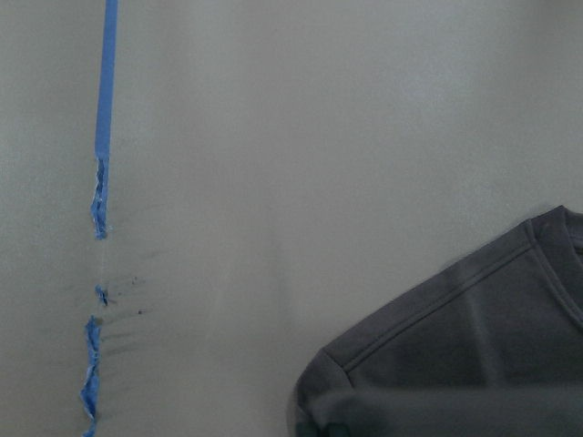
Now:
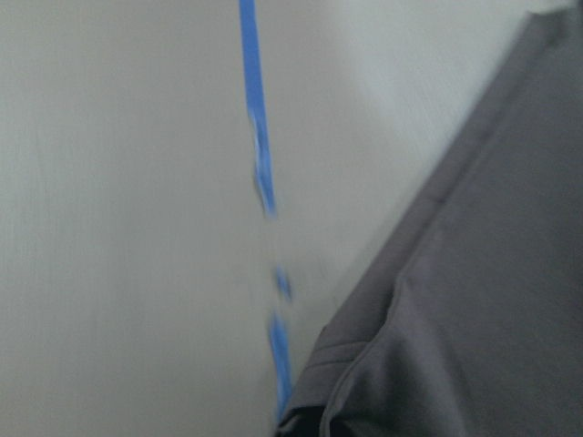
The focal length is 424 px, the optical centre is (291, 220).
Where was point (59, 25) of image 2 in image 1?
out of view
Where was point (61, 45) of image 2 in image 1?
out of view
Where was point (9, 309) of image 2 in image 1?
out of view
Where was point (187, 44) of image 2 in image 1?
out of view
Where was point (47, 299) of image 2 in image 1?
out of view
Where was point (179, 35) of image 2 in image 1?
out of view
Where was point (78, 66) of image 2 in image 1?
out of view
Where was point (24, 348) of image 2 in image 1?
out of view
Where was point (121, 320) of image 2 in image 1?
out of view
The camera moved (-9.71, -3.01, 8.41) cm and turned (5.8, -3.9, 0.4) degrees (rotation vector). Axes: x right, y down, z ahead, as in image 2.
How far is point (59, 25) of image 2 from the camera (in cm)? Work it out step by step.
Match in image 1: out of view, so can't triangulate
Depth ≈ 30.5 cm
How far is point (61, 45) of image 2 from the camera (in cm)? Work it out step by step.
Match in image 1: out of view, so can't triangulate
Depth ≈ 29.5 cm
